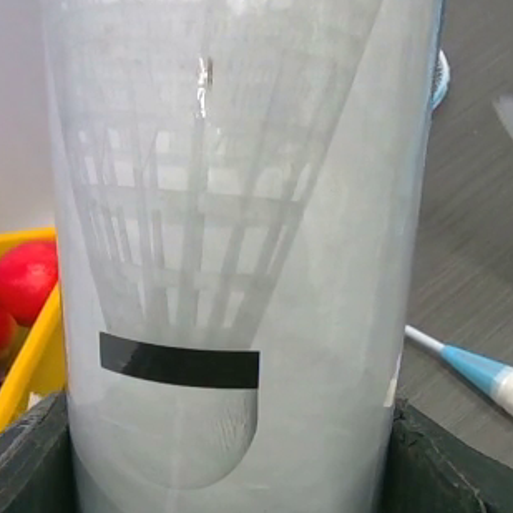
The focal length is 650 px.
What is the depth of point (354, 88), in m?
0.085
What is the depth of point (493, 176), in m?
0.519
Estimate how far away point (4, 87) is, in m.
0.637
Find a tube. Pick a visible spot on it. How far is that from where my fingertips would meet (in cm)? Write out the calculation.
Where the fingertips would meet: pixel (231, 410), depth ≈ 14.9 cm
Tube: pixel (241, 73), depth ≈ 8.1 cm
Ahead = object depth - fingertip depth = 8.1 - 14.9 = -6.8 cm
Right of the fingertips ≈ 0.3 cm
Down from the fingertips ≈ -5.0 cm
Total distance = sqrt(ahead^2 + right^2 + down^2) = sqrt((-6.8)^2 + 0.3^2 + (-5.0)^2) = 8.4 cm
